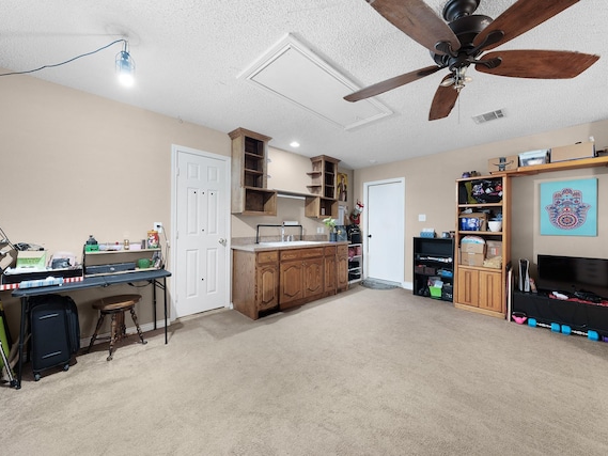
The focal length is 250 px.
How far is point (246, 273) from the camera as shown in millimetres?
3432

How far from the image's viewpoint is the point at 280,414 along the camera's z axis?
5.40ft

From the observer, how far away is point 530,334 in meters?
2.68

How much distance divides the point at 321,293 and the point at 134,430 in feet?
9.32

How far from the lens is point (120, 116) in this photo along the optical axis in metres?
2.84

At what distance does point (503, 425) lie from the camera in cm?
147

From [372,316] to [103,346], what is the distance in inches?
119

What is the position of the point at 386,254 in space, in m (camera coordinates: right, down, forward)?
(1.77, 0.56, 5.14)

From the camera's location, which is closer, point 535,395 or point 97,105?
point 535,395

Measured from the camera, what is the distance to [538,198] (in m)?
3.29

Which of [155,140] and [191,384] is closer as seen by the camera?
[191,384]

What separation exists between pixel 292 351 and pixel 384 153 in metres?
3.59

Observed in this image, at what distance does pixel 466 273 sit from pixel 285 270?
2.69m

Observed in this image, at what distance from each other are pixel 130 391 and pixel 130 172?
7.16 feet

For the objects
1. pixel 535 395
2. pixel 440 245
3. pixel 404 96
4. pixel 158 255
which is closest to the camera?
pixel 535 395

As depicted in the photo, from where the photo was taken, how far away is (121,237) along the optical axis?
2855 millimetres

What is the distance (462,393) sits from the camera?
177 centimetres

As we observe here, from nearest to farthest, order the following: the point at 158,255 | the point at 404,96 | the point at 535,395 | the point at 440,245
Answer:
the point at 535,395 → the point at 404,96 → the point at 158,255 → the point at 440,245

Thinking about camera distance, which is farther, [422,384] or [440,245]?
[440,245]

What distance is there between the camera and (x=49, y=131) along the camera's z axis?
2.49m

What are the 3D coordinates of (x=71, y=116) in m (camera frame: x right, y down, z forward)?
(-2.27, -1.09, 2.59)

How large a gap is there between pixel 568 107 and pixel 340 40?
2772mm

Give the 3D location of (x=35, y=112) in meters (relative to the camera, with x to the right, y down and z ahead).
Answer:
(-2.44, -1.06, 2.44)
